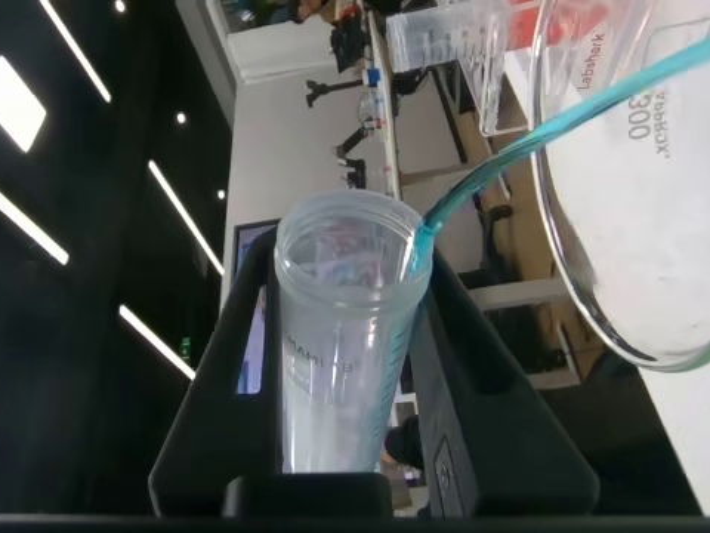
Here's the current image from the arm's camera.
1. Is the spot at pixel (18, 59) located more distant from the camera compared to the spot at pixel (127, 413)? Return JSON.
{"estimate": false}
2. Which object lies further away from the lens, the spot at pixel (642, 447) or the spot at pixel (407, 495)? Return JSON.
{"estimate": "spot at pixel (407, 495)"}
3. What depth would a depth sensor at the camera report for the spot at pixel (163, 252), in m? Return JSON.
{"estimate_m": 5.4}
4. Please estimate how far the spot at pixel (127, 413) lies from the spot at pixel (18, 59). Report lengths in m. Return JSON.
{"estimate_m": 3.4}
